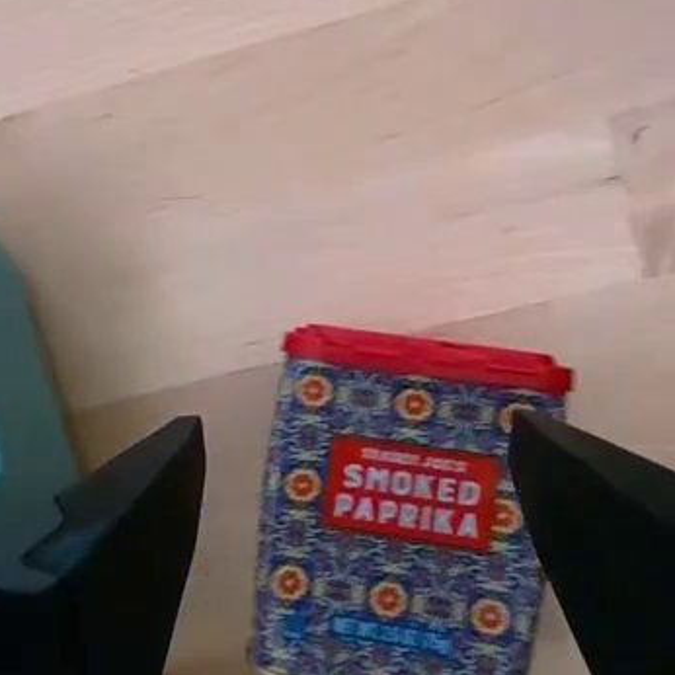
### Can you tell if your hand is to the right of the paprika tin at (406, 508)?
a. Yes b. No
b. No

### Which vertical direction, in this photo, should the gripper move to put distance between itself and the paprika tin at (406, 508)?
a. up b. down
a. up

